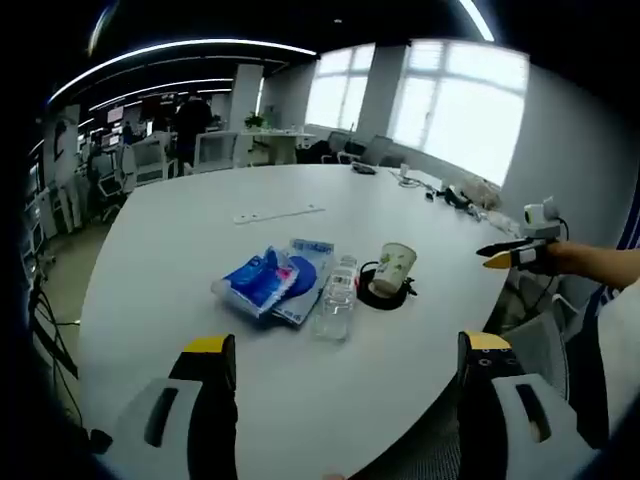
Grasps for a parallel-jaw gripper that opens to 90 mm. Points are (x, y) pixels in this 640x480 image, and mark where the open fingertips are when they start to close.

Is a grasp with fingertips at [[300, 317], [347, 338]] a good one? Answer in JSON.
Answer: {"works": false, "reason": "misses"}

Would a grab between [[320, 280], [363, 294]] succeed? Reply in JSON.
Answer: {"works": true}

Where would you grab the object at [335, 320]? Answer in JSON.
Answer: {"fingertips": [[322, 282], [361, 292]]}

